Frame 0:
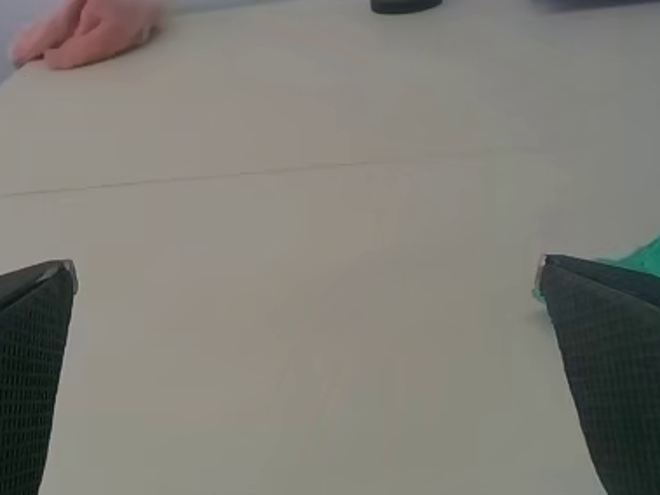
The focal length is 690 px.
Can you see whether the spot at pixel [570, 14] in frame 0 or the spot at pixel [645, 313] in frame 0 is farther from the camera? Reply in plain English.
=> The spot at pixel [570, 14] in frame 0 is further.
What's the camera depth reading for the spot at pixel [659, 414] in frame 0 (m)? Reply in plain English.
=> I'd estimate 0.078 metres.
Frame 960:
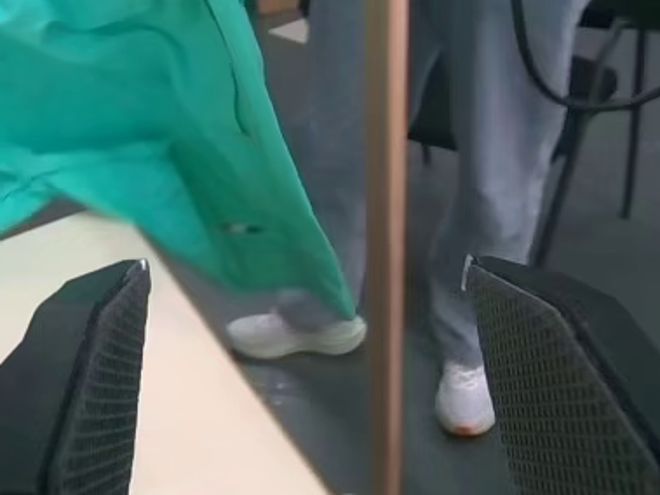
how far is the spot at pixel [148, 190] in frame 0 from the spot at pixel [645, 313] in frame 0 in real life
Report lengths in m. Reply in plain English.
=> They're about 0.326 metres apart.
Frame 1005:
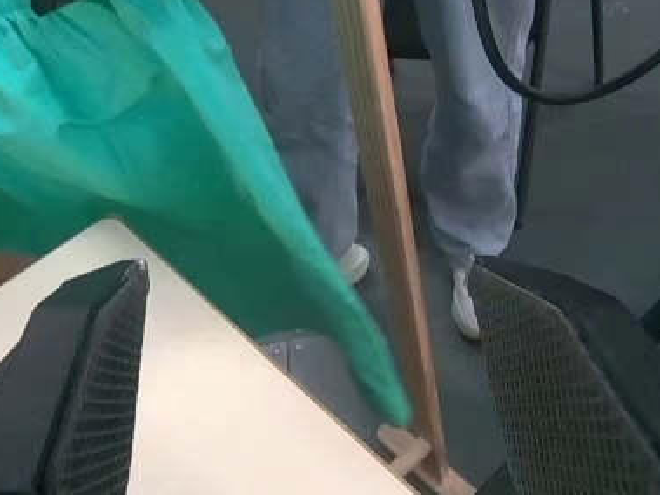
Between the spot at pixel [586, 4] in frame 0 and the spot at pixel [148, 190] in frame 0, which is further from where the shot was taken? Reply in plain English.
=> It's the spot at pixel [586, 4] in frame 0.
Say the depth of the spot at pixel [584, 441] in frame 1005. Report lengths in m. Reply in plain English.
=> Roughly 0.076 metres.
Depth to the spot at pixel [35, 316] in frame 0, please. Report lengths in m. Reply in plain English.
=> Looks like 0.083 metres.
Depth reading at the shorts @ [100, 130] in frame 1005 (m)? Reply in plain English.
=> Roughly 0.383 metres.
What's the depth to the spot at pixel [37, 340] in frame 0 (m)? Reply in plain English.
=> It's roughly 0.083 metres from the lens.
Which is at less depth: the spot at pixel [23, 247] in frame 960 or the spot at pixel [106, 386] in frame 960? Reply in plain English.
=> Going with the spot at pixel [106, 386] in frame 960.
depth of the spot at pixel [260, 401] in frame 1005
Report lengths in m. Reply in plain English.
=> Roughly 0.320 metres from the viewpoint.
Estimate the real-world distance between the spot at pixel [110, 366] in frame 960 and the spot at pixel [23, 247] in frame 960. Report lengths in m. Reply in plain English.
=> roughly 0.407 metres
